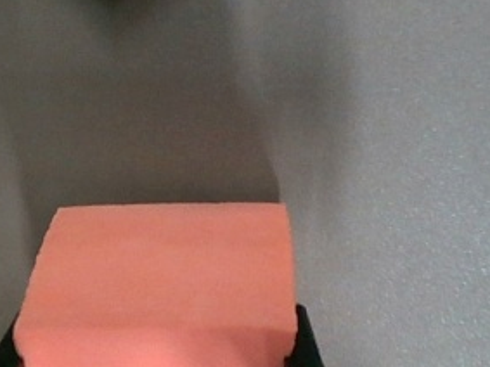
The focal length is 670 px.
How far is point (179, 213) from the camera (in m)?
0.175
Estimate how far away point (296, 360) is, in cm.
13.0
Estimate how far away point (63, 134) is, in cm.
19.3
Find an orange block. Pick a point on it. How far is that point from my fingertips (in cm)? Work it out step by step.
Where the fingertips would meet: at (162, 336), depth ≈ 16.4 cm
Orange block: at (154, 331), depth ≈ 12.7 cm
Ahead = object depth − fingertip depth = 12.7 − 16.4 = -3.7 cm
Right of the fingertips ≈ 0.1 cm
Down from the fingertips ≈ -1.4 cm
Distance = √(ahead² + right² + down²) = √((-3.7)² + 0.1² + (-1.4)²) = 4.0 cm
